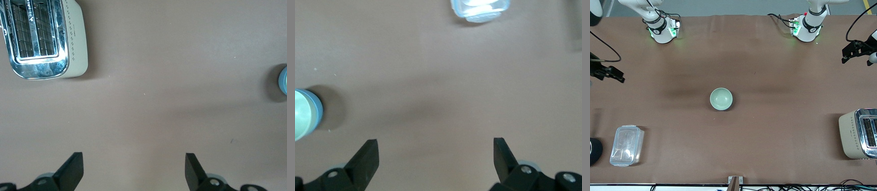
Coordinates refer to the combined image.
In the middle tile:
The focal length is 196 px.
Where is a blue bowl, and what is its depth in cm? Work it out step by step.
Location: (318, 108)
Edges: (304, 89), (304, 135)
Apparent span = 135 - 89 = 46 px
Actual span ≈ 11.8 cm
Depth = focal length × actual span / apparent span = 196 × 11.8 / 46 = 50.3 cm
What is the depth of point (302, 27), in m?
0.541
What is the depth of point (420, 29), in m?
0.537
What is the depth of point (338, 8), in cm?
53.4
